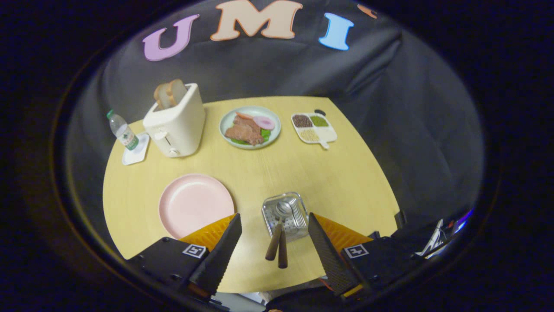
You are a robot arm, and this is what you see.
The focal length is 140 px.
<question>In this picture, how far from the camera is point (334, 76)? Give it in centimetres.</question>
<answer>59.3 centimeters.</answer>
<question>Depth check: which is nearer the camera, point (211, 192) or point (304, 64)?</question>
<answer>Point (211, 192).</answer>
<question>Tell me how far into the scene the round pink plate seen at (195, 204) sits, measured from the camera. Give it in centimetres.</question>
<answer>29.4 centimeters.</answer>
<question>For point (302, 246) and point (311, 110), which is farther from the camera?</question>
<answer>Point (311, 110).</answer>
<question>How far away from the viewer does point (174, 191) sit? Give it in centimetres.</question>
<answer>28.8 centimeters.</answer>
<question>Camera-to-point (325, 109) range? Give it in centimetres.</question>
<answer>63.1 centimeters.</answer>
